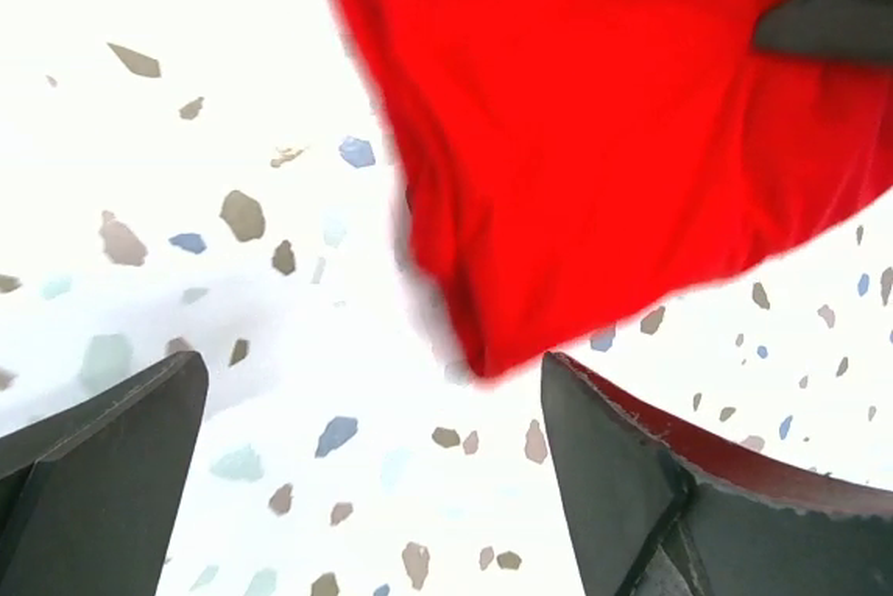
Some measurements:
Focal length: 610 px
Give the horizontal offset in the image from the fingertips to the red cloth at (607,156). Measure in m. 0.093 right
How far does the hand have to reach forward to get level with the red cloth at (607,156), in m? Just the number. 0.119
